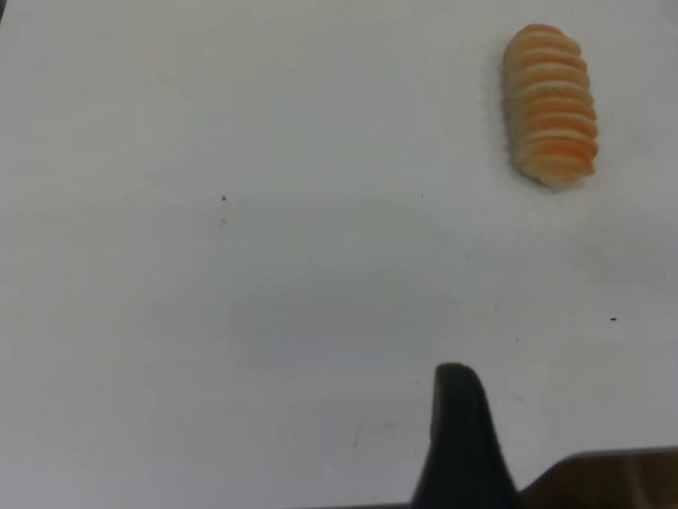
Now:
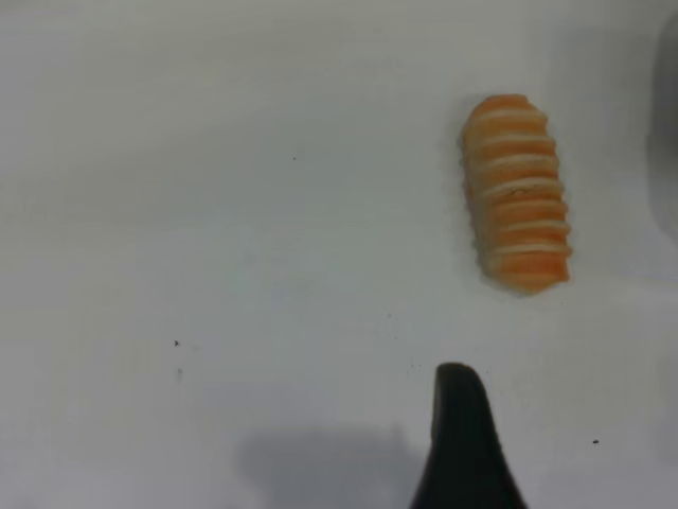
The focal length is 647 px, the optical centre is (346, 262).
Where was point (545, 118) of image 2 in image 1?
[579, 48]
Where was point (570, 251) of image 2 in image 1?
[597, 148]
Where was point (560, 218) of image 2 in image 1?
[589, 118]
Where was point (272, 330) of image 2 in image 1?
[321, 197]
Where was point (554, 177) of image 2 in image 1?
[585, 88]
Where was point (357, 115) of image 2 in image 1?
[412, 42]
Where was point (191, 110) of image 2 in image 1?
[272, 26]
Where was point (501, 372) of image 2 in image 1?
[525, 247]
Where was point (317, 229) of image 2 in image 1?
[368, 124]
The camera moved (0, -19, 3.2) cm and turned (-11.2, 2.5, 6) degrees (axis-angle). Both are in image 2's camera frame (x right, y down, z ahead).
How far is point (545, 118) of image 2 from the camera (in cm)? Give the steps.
In image 1: (579, 48)
Lens distortion: small
With the camera's turn undone = (579, 48) rotated by (11.2, -2.5, -6) degrees = (535, -124)
Parallax in y = -124 - 118 = -242 px
Pixels from centre = -124 - 262 = -386 px
Depth = (focal length · move down - pixels from centre · move ahead) / parallax = (647 · (-19) - (-386) · 3.2) / (-242) = (-12293 - (-1235.2)) / (-242) = -11057.8 / (-242) = 45.7 cm
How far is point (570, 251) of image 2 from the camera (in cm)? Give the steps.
In image 1: (597, 148)
Lens distortion: small
With the camera's turn undone = (597, 148) rotated by (11.2, -2.5, -6) degrees = (558, -12)
Parallax in y = -12 - 251 = -263 px
Pixels from centre = -12 - 262 = -274 px
Depth = (focal length · move down - pixels from centre · move ahead) / parallax = (647 · (-19) - (-274) · 3.2) / (-263) = (-12293 - (-876.8)) / (-263) = -11416.2 / (-263) = 43.4 cm
